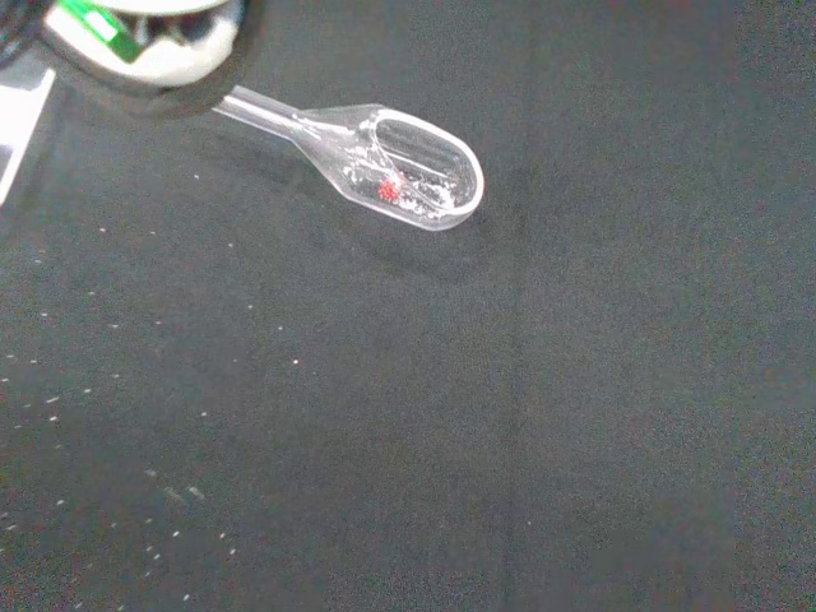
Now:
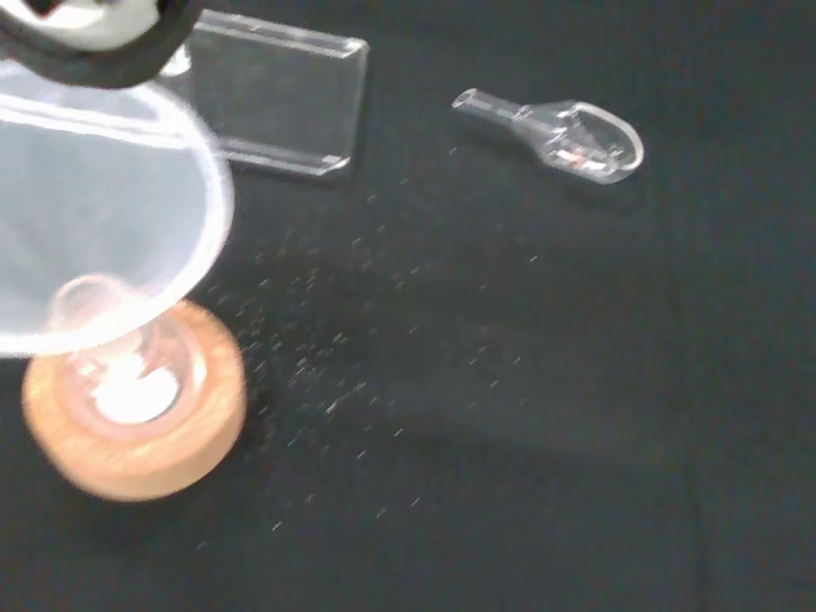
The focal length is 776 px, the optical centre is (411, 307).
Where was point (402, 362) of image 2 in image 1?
[25, 562]
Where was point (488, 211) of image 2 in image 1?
[235, 278]
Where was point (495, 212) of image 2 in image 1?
[245, 280]
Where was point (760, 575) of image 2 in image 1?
out of view
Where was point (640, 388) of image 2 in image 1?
[435, 586]
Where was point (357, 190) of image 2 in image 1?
[15, 246]
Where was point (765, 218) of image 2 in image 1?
[667, 284]
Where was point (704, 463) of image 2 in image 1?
out of view
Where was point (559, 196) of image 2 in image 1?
[354, 253]
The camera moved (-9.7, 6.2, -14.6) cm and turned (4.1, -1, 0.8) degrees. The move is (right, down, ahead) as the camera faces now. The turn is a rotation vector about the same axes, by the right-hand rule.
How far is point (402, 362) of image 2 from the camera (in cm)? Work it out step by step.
In image 1: (25, 562)
Lens distortion: small
With the camera's turn undone = (25, 562) rotated by (-4.1, 1, -0.8) degrees = (36, 628)
Disparity in x = 36 - 402 = -366 px
Pixels from centre = 36 - 411 = -375 px
Depth = (focal length · move right - pixels from centre · move ahead) / disparity = (776 · (-9.7) - (-375) · (-14.6)) / (-366) = (-7527.2 - 5475) / (-366) = -13002.2 / (-366) = 35.5 cm
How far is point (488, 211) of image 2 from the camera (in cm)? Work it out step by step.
In image 1: (235, 278)
Lens distortion: small
With the camera's turn undone = (235, 278) rotated by (-4.1, 1, -0.8) degrees = (249, 336)
Disparity in x = 249 - 488 = -239 px
Pixels from centre = 249 - 411 = -162 px
Depth = (focal length · move right - pixels from centre · move ahead) / disparity = (776 · (-9.7) - (-162) · (-14.6)) / (-239) = (-7527.2 - 2365.2) / (-239) = -9892.4 / (-239) = 41.4 cm
